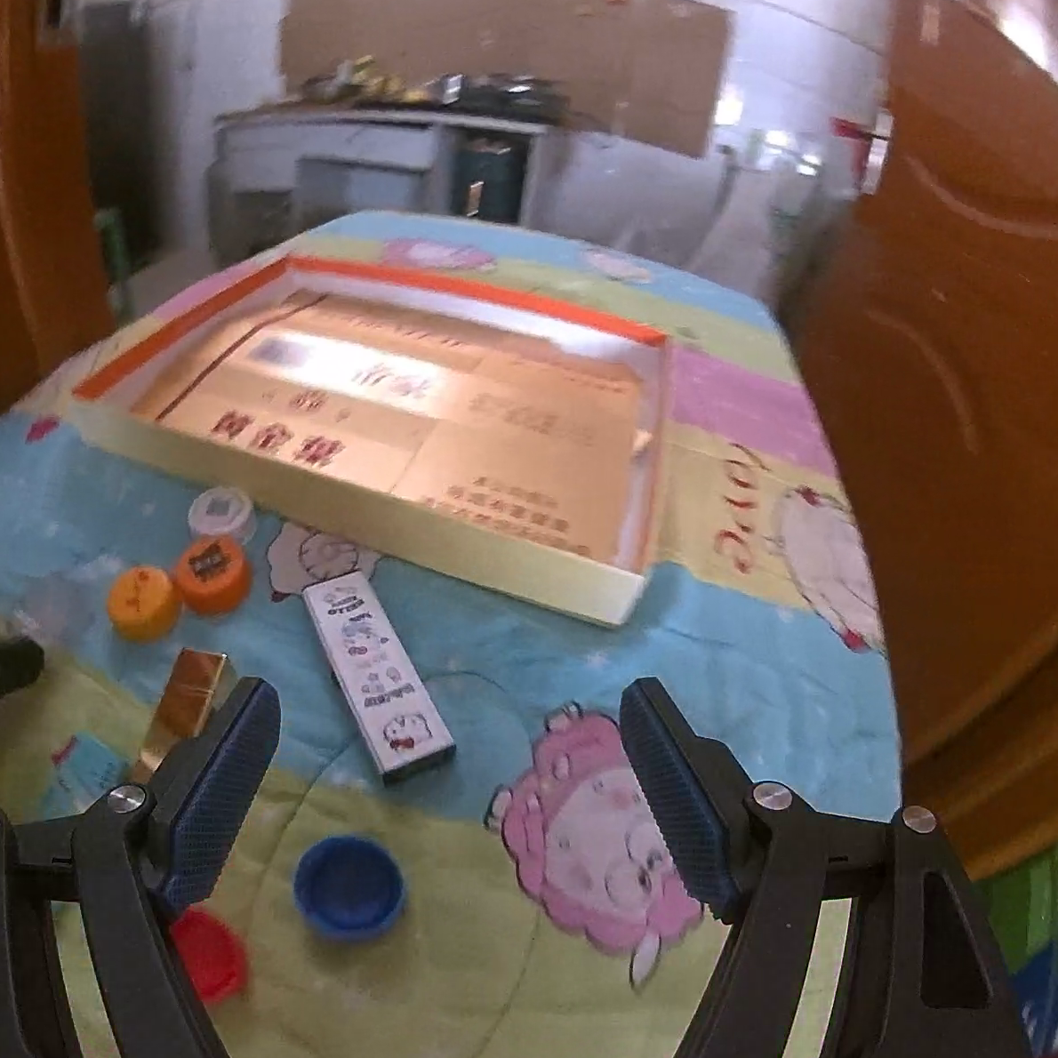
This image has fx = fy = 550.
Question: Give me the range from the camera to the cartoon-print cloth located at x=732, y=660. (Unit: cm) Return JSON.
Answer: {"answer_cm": 20}

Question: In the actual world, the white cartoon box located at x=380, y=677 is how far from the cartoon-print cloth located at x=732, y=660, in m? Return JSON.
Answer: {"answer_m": 0.14}

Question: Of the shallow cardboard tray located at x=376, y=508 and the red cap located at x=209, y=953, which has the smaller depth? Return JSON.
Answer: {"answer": "red cap"}

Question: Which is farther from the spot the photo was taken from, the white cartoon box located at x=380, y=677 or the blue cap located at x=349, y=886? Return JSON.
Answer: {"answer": "white cartoon box"}

